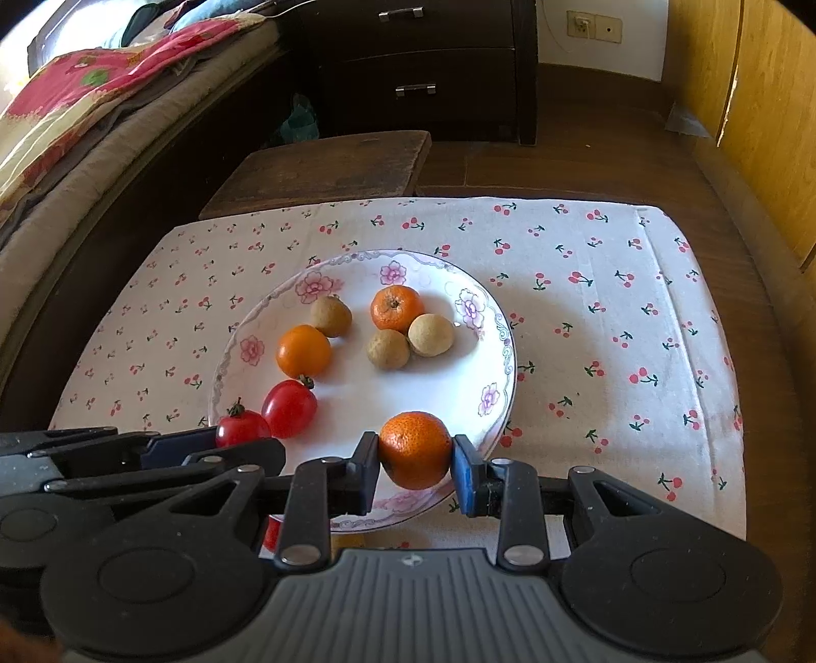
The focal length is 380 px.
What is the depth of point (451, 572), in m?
0.05
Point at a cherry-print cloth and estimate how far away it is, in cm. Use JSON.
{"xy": [612, 316], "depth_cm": 23.6}
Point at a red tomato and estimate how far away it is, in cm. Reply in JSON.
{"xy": [289, 408], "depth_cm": 21.0}
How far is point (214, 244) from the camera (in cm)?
37.2
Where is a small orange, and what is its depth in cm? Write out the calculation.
Position in the image: (414, 449)
Endpoints: (415, 411), (415, 490)
Size in pixels = 490 - 411 = 79 px
Real size ~ 3.0 cm
Distance = focal length * real size / size in pixels = 380 * 3.0 / 79 = 14.4 cm
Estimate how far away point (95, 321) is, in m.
0.36
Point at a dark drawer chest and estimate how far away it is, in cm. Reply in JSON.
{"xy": [428, 67], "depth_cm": 67.3}
